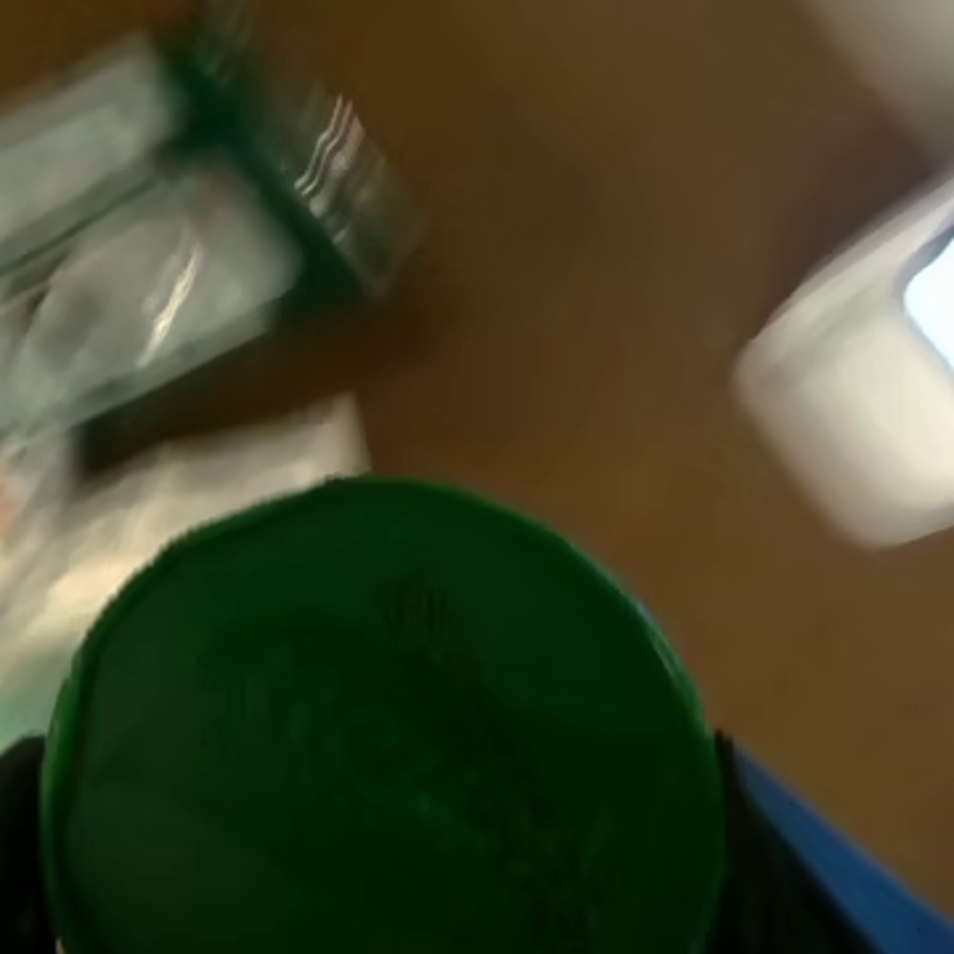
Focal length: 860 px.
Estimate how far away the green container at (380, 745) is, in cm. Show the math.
Actual size ≈ 6.0 cm
Edge pixels: (56, 715), (698, 715)
Size in pixels = 698 − 56 = 642 px
Depth = focal length × actual size / size in pixels = 860 × 6.0 / 642 = 8.0 cm
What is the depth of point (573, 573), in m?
0.085
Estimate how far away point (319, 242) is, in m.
0.302
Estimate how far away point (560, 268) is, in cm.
33.1
